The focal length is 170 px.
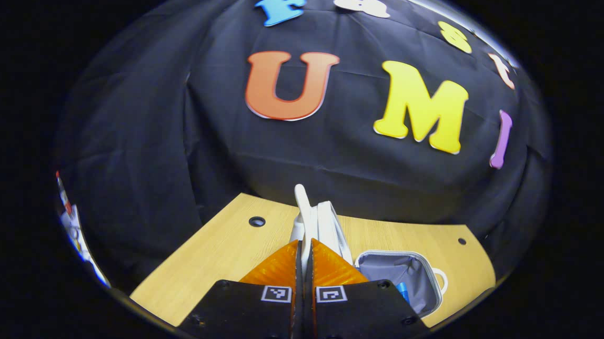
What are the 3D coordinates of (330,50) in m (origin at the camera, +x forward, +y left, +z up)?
(0.386, -0.082, 0.419)

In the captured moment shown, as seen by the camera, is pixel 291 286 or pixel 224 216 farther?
pixel 224 216

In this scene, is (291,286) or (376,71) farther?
(376,71)

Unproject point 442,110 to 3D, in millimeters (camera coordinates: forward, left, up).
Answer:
(351, -437, 215)

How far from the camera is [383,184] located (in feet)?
1.650

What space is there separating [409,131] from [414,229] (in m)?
0.436

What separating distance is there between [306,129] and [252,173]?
10.13 inches

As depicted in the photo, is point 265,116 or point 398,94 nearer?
point 398,94

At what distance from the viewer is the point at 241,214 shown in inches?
19.60

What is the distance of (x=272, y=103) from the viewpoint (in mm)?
472

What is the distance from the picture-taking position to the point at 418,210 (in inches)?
20.28

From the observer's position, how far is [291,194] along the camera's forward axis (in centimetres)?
58.0

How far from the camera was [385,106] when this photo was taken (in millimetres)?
407

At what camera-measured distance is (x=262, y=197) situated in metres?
0.618

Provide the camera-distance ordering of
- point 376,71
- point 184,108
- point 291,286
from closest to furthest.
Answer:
point 291,286 → point 376,71 → point 184,108

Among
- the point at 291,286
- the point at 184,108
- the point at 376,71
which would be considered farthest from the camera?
the point at 184,108

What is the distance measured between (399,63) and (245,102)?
1.681ft

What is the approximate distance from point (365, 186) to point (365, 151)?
0.456 ft

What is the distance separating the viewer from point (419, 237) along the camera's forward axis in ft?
1.535

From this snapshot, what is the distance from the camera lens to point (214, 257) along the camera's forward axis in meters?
0.308

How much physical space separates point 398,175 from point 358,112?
264mm

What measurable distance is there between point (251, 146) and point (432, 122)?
59.3cm

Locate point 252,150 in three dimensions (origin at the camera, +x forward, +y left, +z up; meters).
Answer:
(0.534, 0.164, 0.073)
